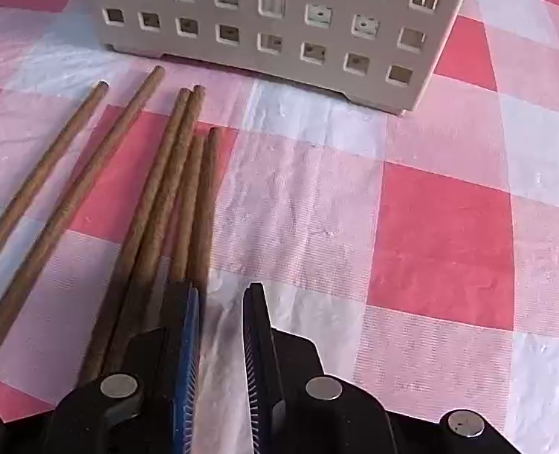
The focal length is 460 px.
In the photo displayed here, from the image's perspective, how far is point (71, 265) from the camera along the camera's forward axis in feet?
0.46

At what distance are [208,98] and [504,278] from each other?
0.13m

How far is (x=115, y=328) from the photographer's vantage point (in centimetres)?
13.0

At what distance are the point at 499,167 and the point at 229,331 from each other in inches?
4.98

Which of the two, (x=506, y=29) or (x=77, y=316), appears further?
(x=506, y=29)

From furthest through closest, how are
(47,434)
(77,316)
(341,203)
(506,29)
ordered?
(506,29) → (341,203) → (77,316) → (47,434)

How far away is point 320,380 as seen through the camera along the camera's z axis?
8.1 cm

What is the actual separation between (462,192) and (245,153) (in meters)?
0.09

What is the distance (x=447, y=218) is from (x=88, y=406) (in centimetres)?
13.6

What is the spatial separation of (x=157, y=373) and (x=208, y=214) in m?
0.08

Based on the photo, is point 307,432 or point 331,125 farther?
point 331,125

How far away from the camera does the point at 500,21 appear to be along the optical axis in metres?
0.23

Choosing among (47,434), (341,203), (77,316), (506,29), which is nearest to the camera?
(47,434)

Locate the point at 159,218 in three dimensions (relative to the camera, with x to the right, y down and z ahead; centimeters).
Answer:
(-3.9, -0.3, 14.7)

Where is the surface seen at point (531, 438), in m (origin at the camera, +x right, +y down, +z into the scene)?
(0.086, 0.072, 0.126)

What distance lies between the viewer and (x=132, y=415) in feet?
0.24

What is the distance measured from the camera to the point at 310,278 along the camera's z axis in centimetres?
14.6

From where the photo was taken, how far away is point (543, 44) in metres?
0.22

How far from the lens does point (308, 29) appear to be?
0.504ft

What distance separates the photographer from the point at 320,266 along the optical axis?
0.489 ft

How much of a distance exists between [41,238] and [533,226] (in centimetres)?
18.3

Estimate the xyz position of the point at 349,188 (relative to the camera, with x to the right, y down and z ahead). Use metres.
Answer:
(0.025, -0.014, 0.164)
